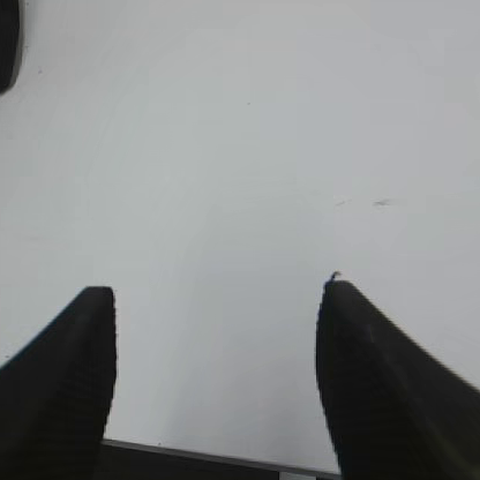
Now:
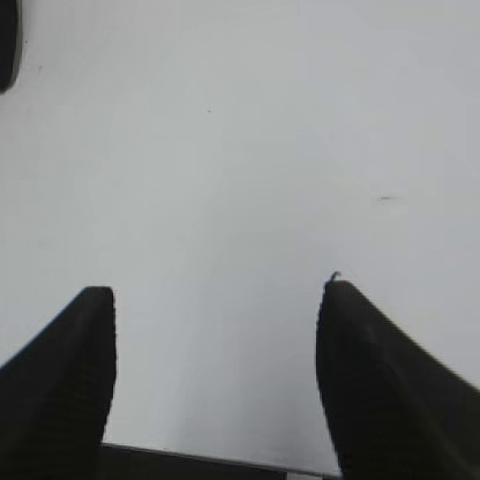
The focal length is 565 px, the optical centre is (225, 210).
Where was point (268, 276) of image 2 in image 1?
[265, 275]
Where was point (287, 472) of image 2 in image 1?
[282, 473]
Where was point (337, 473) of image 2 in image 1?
[337, 472]
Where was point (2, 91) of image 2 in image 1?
[2, 92]
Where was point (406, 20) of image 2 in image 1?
[399, 37]
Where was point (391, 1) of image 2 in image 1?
[384, 19]
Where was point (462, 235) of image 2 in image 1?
[456, 240]
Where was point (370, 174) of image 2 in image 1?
[366, 180]
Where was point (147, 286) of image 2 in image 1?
[143, 283]
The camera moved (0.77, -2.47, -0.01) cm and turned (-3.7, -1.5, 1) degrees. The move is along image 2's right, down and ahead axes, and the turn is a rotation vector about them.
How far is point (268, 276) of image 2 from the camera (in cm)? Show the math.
Same point in image 1: (265, 275)
Lens distortion: small
Without the rotation = (265, 275) rotated by (3.7, 1.5, -1) degrees = (280, 238)
Shift in y = 238 - 276 = -38 px
Pixels from centre = 238 - 210 = 28 px
Depth = (focal length × move down - pixels from centre × move ahead) / shift = (565 × (-2.47) - 28 × (-0.01)) / (-38) = (-1395.55 - (-0.28)) / (-38) = -1395.27 / (-38) = 36.7 cm
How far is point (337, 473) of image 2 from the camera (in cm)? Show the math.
Same point in image 1: (337, 472)
Lens distortion: small
Without the rotation = (337, 472) rotated by (3.7, 1.5, -1) degrees = (353, 428)
Shift in y = 428 - 473 = -45 px
Pixels from centre = 428 - 210 = 218 px
Depth = (focal length × move down - pixels from centre × move ahead) / shift = (565 × (-2.47) - 218 × (-0.01)) / (-45) = (-1395.55 - (-2.18)) / (-45) = -1393.37 / (-45) = 31.0 cm
